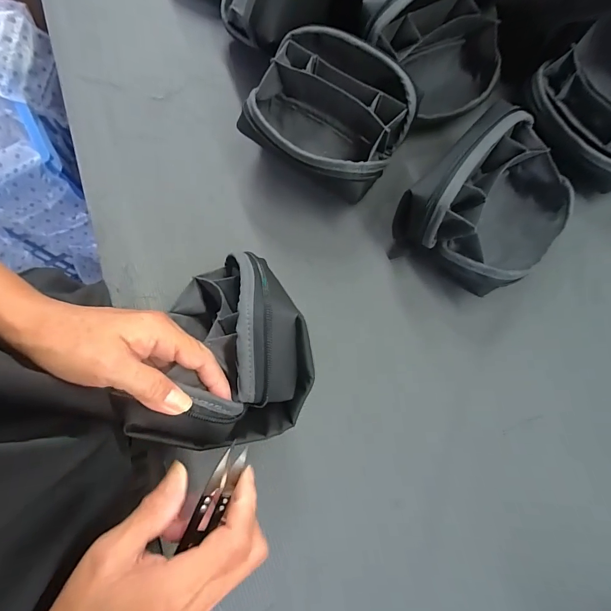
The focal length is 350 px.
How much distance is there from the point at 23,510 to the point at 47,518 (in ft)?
0.08

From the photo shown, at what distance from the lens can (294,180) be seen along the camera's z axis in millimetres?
432

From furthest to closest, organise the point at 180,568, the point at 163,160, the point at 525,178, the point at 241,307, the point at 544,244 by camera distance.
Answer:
the point at 163,160 → the point at 525,178 → the point at 544,244 → the point at 241,307 → the point at 180,568

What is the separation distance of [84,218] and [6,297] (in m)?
0.90

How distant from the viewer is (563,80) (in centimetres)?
40.9

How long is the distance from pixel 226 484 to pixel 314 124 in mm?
387

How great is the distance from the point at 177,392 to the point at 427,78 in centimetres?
48.4

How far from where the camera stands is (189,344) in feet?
0.74

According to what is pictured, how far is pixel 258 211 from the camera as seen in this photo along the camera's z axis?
1.446ft

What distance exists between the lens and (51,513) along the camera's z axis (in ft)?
0.62

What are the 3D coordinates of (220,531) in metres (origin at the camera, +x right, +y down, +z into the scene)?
(-0.046, 0.123, 0.192)

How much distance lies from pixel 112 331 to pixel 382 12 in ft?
1.36

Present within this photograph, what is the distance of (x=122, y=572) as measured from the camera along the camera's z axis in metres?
0.18

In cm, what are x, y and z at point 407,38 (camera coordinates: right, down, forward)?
(11.5, -30.1, 39.7)

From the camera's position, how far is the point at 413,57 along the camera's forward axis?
442 millimetres

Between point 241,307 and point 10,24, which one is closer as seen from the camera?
point 241,307

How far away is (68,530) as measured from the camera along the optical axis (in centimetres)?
20.3

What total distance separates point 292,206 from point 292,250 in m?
0.05

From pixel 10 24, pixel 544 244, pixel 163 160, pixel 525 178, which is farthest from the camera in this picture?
pixel 10 24

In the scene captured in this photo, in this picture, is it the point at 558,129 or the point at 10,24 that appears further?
the point at 10,24

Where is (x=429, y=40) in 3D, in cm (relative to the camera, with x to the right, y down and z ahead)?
(15.6, -33.3, 44.3)

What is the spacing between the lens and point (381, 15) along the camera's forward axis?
0.37 m
